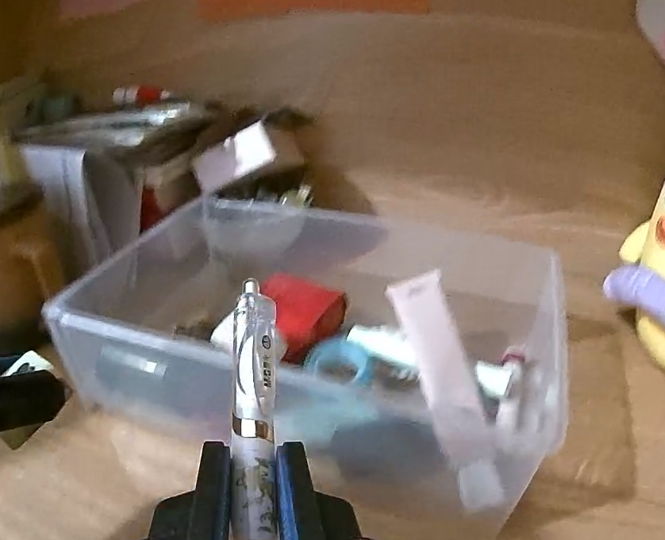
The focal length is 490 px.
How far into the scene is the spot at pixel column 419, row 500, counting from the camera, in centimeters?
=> 20.3 cm
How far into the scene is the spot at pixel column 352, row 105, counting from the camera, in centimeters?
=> 41.1 cm
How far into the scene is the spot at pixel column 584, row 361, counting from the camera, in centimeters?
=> 30.5 cm
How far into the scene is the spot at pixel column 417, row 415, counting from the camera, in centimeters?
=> 17.4 cm
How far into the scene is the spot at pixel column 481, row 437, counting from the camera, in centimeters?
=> 16.6 cm
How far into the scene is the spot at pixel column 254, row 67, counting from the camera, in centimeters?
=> 41.9 cm
